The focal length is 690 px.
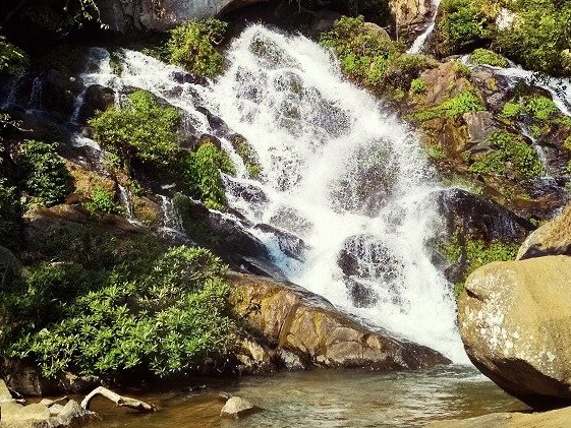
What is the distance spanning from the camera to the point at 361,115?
22709mm

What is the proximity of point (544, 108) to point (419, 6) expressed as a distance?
9683mm

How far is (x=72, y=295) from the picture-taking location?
1006cm

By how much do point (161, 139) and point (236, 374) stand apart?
845 cm

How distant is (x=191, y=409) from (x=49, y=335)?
93.5 inches

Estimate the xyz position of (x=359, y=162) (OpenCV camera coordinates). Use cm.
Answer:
(218, -152, 2011)

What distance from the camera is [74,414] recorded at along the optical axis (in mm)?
7684

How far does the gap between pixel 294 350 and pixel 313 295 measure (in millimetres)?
1385

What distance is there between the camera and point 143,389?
378 inches

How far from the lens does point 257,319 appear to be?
11835 mm

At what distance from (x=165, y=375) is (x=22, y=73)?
12.8 metres

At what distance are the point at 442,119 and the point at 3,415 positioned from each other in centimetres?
1646

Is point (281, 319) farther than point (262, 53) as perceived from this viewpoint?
No

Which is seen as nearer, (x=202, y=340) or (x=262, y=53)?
(x=202, y=340)

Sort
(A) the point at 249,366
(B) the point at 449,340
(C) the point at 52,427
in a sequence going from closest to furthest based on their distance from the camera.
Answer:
(C) the point at 52,427 → (A) the point at 249,366 → (B) the point at 449,340

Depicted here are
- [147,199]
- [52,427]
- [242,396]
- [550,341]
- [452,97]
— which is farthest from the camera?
[452,97]

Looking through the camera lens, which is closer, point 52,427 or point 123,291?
point 52,427

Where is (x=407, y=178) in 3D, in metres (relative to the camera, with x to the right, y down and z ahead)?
(3.45, -1.01, 19.29)

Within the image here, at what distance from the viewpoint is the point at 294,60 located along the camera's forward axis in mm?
24784

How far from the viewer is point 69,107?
19.5 meters

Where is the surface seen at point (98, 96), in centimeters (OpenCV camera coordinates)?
(-535, -337, 1983)

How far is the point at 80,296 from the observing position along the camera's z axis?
988cm

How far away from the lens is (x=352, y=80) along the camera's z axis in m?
24.5
